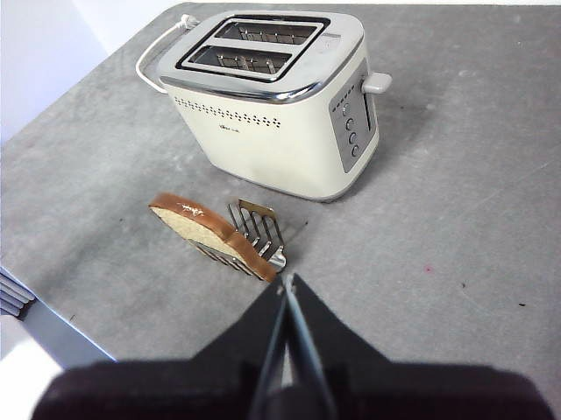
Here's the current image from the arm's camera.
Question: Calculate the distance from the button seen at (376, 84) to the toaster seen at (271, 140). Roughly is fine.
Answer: approx. 0.13 m

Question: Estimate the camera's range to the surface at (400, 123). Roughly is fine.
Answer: approx. 0.57 m

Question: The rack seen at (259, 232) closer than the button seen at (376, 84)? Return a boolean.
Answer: false

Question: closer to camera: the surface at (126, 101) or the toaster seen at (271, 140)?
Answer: the toaster seen at (271, 140)

